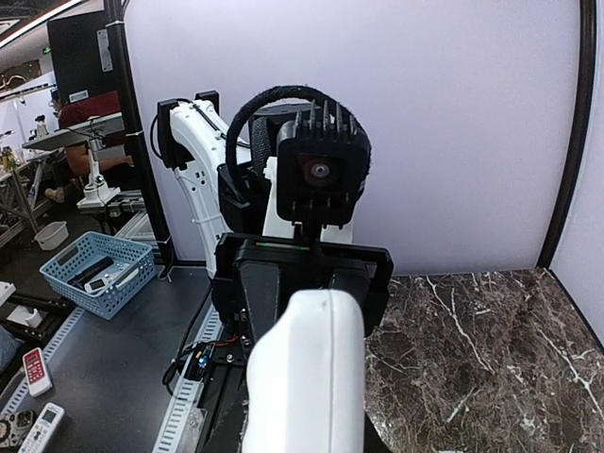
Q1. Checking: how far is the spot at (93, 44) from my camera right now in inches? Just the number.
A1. 23.9

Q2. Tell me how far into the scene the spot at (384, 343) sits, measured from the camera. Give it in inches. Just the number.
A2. 21.7

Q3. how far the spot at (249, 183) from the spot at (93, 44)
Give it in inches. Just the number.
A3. 27.4

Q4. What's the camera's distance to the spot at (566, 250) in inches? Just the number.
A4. 24.1

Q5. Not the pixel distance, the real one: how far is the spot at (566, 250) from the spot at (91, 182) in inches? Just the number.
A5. 63.8

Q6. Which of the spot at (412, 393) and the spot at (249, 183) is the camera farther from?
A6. spot at (412, 393)

